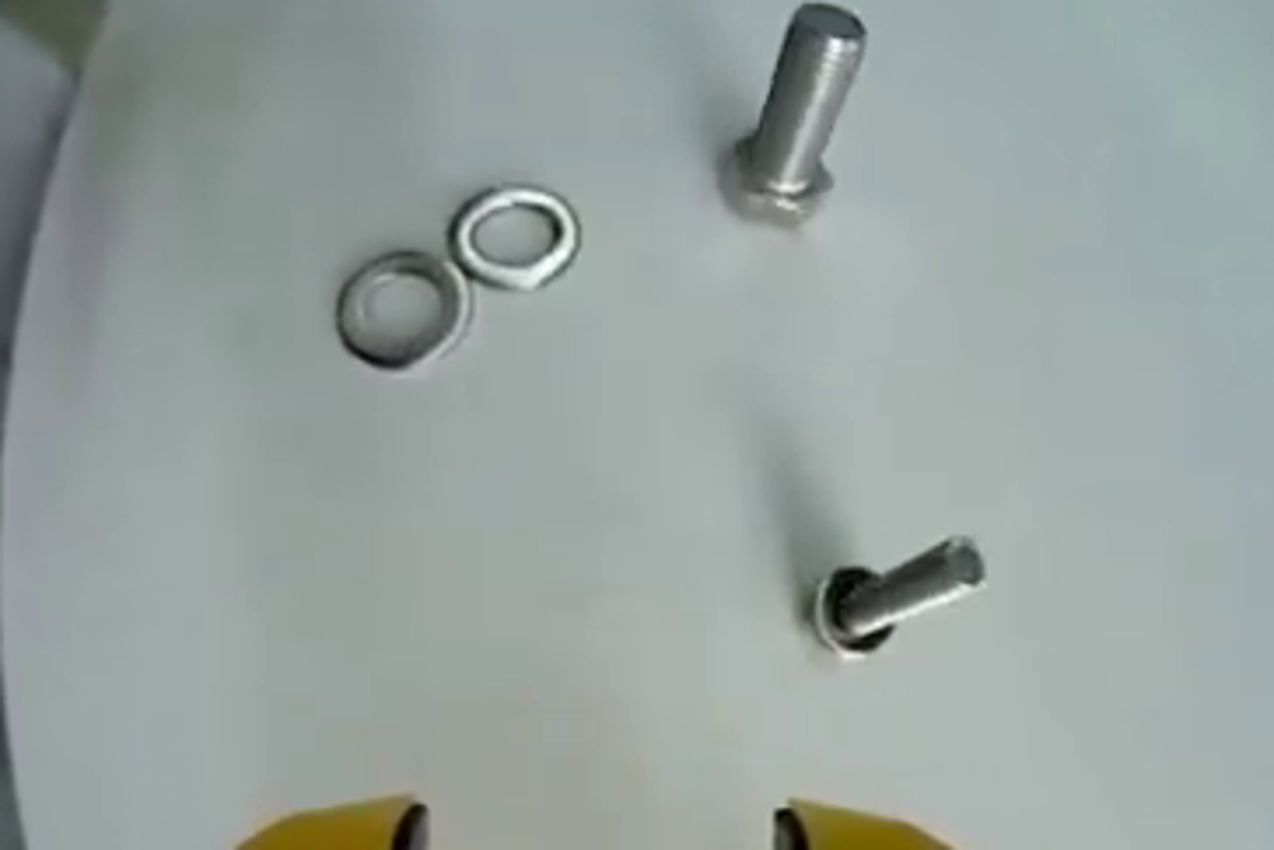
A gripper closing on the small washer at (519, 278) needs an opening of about 3.5 cm.
